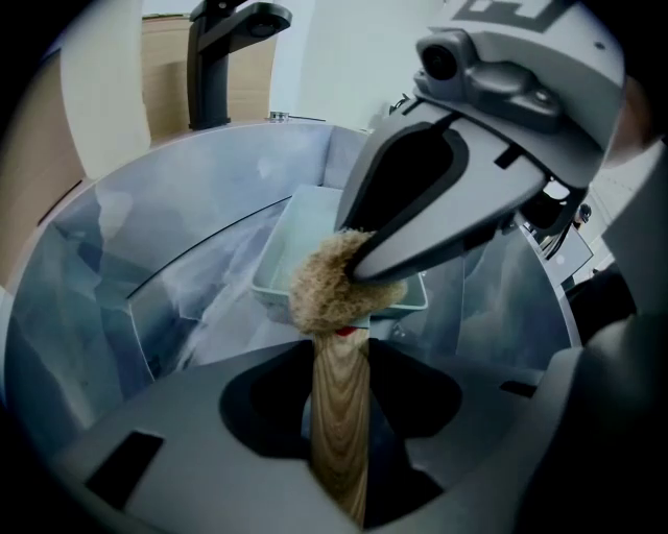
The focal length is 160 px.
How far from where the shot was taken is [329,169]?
31.1cm

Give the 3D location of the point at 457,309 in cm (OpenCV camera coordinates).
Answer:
(16.1, 5.9, 17.6)

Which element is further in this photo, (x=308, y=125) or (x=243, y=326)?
(x=308, y=125)

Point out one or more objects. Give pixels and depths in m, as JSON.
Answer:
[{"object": "tan bristles", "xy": [328, 292], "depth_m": 0.083}]

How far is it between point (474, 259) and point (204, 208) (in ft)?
1.319

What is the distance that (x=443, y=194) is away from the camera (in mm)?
66

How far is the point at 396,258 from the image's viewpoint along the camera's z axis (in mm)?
83

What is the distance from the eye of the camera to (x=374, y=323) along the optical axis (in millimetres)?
152

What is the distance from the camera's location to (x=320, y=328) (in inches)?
3.42

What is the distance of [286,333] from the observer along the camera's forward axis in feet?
0.444

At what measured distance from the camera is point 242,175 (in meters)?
0.177

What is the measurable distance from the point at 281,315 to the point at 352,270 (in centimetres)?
9.1

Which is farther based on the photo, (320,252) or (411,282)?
(411,282)

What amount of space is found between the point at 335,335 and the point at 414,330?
0.104 meters

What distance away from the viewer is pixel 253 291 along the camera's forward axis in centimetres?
12.0

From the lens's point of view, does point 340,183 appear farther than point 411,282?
Yes

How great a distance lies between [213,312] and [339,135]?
34.6 cm

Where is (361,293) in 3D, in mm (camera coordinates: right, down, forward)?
(17, 20, 104)
